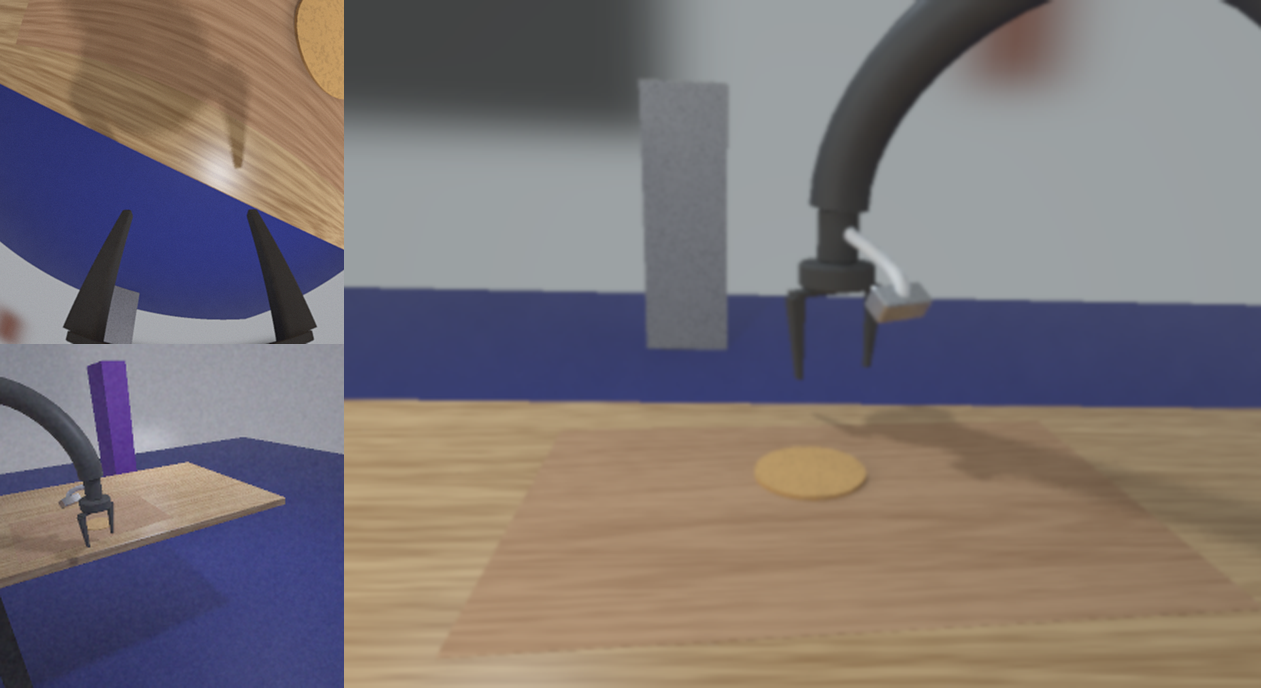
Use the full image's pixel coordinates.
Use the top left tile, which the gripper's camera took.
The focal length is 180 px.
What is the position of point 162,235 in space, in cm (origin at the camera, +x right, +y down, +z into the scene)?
(-8.6, 52.8, 138.0)

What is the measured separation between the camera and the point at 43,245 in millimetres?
1895

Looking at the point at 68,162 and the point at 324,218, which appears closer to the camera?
the point at 324,218

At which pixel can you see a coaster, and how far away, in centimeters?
[329,52], 6.9 centimeters

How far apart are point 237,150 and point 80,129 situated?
1.03 m

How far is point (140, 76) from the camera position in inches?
4.20

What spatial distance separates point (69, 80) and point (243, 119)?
0.14m

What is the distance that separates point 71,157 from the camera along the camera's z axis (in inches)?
41.09

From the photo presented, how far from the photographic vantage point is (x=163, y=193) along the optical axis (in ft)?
3.69

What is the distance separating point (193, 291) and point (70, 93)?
2694 millimetres

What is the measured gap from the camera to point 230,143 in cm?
12.7

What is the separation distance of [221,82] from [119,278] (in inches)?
102.35

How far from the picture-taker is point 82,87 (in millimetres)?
112

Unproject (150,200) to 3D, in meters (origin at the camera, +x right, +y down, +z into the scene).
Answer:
(-0.149, 0.191, 1.171)

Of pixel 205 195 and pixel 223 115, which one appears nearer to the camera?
pixel 223 115

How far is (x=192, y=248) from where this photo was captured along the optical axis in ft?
4.75

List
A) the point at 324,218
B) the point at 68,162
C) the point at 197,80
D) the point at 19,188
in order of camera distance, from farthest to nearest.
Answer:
the point at 19,188 → the point at 68,162 → the point at 324,218 → the point at 197,80

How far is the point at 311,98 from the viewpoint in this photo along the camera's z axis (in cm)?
9.6
